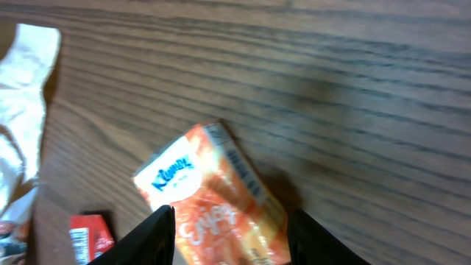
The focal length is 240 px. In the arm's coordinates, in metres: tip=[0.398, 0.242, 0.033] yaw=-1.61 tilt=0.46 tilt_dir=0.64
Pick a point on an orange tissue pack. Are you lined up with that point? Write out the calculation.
Orange tissue pack: pixel (210, 192)
Going straight down, the gripper lands at: (242, 205)
Error right in the picture ≈ -0.016 m
Error up in the picture ≈ 0.005 m
Picture right, in the arm's axes = (cos(yaw), sin(yaw)) = (cos(-1.61), sin(-1.61)) = (-0.039, -0.999)
Picture up, in the arm's axes = (-sin(yaw), cos(yaw)) = (0.999, -0.039)
Move = error right × picture right + error up × picture up = -0.016 × (-0.039, -0.999) + 0.005 × (0.999, -0.039) = (0.006, 0.016) m
New position = tip + move = (0.398, 0.242) + (0.006, 0.016) = (0.404, 0.258) m
Distance to move = √(0.006² + 0.016²) = 0.017 m
Lined up (within 0.02 m)? 0.017 < 0.02, so yes
